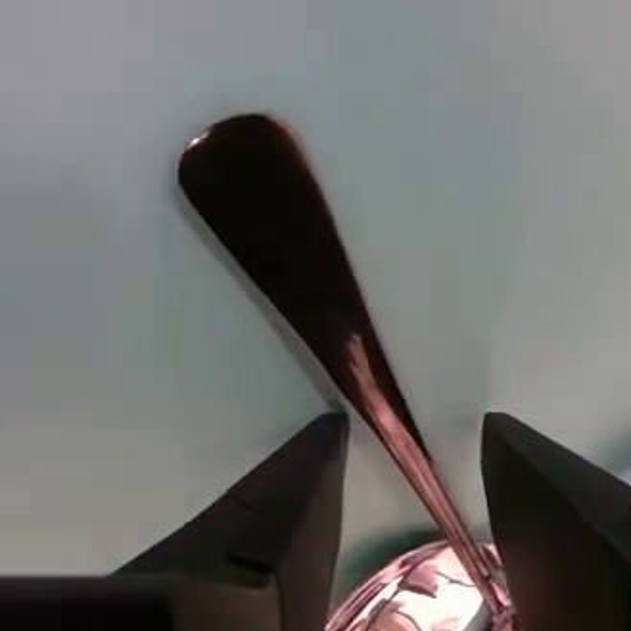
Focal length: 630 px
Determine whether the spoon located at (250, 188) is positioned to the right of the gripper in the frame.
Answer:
nope
